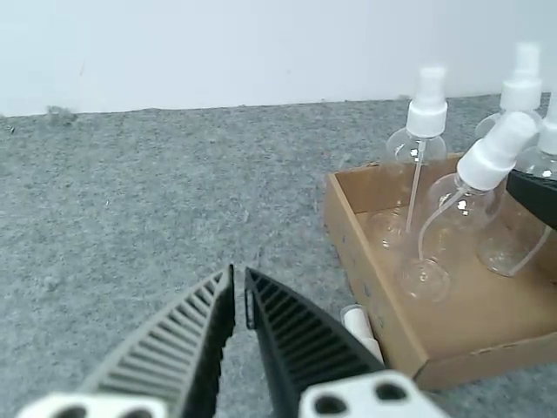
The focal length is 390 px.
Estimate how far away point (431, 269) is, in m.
0.305
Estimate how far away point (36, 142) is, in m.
0.429
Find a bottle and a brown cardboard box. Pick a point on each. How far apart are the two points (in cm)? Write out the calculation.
Bottle: at (459, 205), depth ≈ 22.4 cm
Brown cardboard box: at (493, 326), depth ≈ 27.4 cm
Offset across the image ≈ 9.6 cm
Depth offset = 27.4 - 22.4 = 5.0 cm
Straight-line distance = sqrt(offset across the image^2 + depth offset^2) = sqrt(9.6^2 + 5.0^2) = 10.8 cm
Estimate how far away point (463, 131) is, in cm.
45.2
